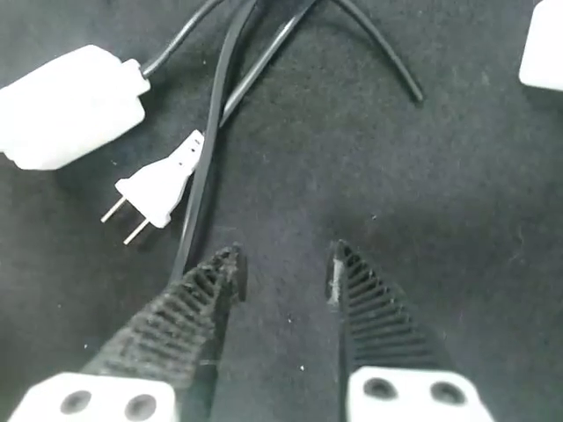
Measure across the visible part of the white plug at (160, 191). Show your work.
Physical size ≈ 2.0 cm
Opposite edges: (144, 166), (172, 209)
Size in pixels = √((172 − 144)² + (209 − 166)²) = 51 px
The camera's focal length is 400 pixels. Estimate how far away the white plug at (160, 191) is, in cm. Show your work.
Depth = focal length × physical size ÷ size in pixels = 400 × 2.0 ÷ 51 = 15.7 cm
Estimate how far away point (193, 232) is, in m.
0.163
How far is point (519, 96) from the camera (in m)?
0.149
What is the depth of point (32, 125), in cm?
13.8
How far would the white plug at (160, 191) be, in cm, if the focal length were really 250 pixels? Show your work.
Depth = focal length × physical size ÷ size in pixels = 250 × 2.0 ÷ 51 = 9.8 cm
